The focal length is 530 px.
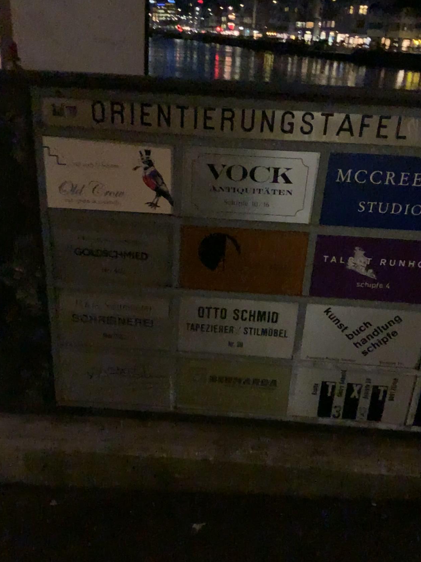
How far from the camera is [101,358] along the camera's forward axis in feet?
5.15

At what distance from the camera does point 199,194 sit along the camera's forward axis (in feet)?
4.43

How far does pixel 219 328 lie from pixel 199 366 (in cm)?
14

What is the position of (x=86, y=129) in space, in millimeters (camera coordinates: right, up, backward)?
(-302, 368, -1289)

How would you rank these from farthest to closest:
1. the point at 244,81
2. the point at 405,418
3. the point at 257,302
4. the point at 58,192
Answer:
the point at 405,418 > the point at 257,302 > the point at 58,192 > the point at 244,81

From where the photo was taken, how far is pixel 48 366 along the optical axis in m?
1.91

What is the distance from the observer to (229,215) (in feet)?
4.49

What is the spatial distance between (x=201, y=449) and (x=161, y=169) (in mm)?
820

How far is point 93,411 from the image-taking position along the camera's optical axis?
5.54 feet

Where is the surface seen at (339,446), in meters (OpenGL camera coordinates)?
(0.39, -0.50, -1.62)

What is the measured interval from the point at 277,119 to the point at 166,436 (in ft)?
3.22

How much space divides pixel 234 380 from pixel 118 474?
0.46 meters

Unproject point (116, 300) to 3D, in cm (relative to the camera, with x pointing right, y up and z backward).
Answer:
(-26, -5, -149)

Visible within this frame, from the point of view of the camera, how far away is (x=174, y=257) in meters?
1.42

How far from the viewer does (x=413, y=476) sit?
1.55 m

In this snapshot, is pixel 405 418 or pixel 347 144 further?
pixel 405 418

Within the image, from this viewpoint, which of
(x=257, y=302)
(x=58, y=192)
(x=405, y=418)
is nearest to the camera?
(x=58, y=192)

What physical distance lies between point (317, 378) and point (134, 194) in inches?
29.1

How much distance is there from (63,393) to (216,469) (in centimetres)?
52

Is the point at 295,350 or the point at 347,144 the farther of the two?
the point at 295,350

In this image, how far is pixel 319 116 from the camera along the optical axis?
1244 mm

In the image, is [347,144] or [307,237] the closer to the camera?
[347,144]

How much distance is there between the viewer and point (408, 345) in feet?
4.89
